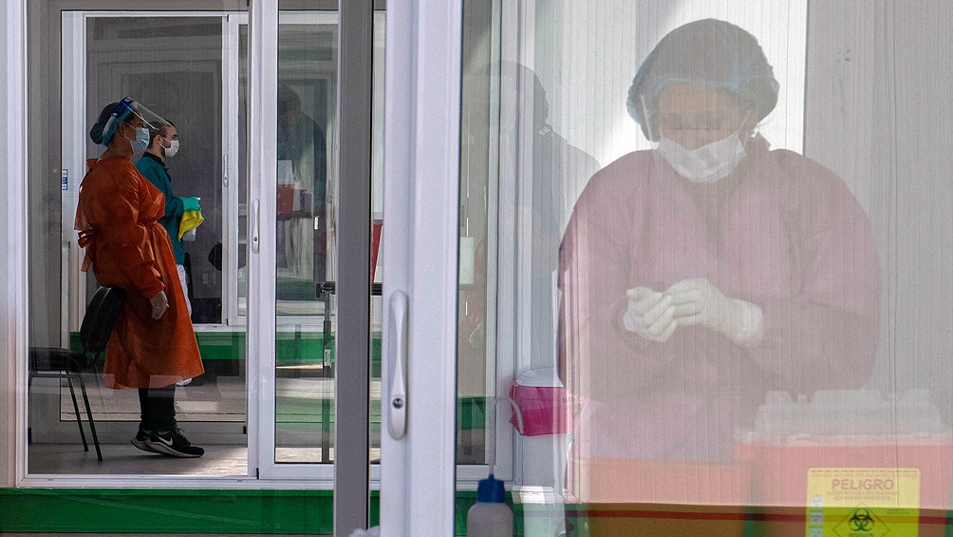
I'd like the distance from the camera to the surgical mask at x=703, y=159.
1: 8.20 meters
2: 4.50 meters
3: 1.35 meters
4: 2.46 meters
4
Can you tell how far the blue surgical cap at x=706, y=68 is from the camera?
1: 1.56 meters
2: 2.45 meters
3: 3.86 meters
2
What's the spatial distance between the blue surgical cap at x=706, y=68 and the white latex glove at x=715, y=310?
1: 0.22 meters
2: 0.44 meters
2
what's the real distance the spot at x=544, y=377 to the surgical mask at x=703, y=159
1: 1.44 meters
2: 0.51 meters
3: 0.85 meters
2
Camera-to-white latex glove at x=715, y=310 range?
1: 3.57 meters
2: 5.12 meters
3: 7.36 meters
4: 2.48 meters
4
